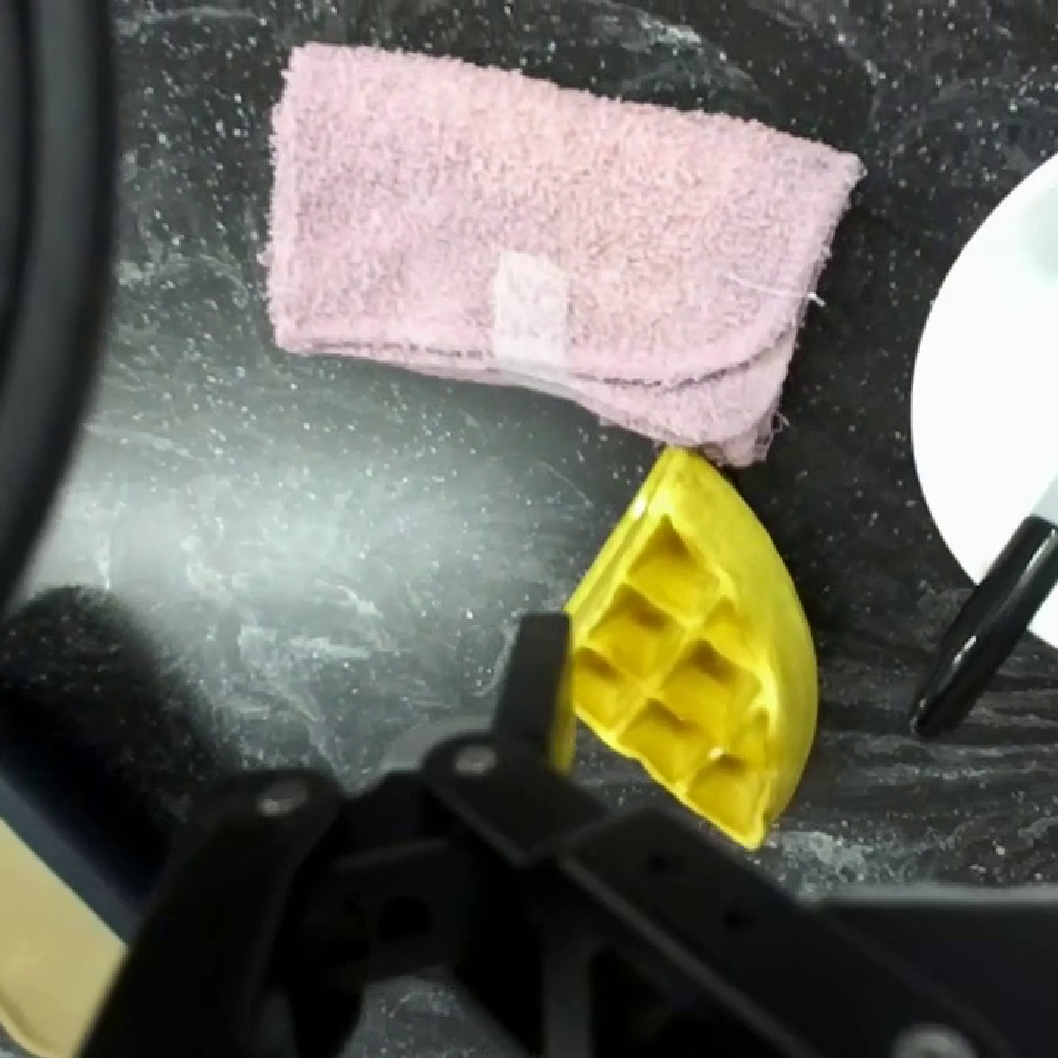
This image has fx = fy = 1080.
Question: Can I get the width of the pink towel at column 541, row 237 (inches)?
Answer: 2.8 in

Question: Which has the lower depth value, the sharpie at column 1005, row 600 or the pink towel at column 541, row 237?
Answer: The sharpie

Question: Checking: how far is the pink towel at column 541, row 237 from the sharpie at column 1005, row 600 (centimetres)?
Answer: 13.6 cm

